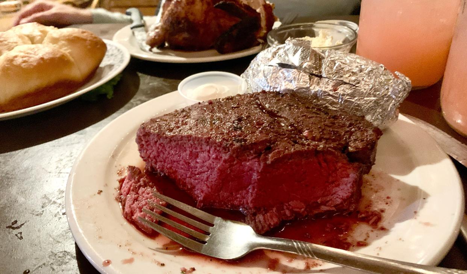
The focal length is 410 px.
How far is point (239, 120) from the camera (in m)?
0.310
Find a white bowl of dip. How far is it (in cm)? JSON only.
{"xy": [211, 86], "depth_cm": 40.2}
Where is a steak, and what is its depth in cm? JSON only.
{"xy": [263, 155], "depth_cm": 28.5}
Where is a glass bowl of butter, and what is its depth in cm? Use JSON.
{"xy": [316, 35], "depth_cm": 48.7}
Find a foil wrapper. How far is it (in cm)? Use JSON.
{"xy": [331, 80], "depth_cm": 33.5}
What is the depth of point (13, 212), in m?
0.298
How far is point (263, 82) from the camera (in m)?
0.367
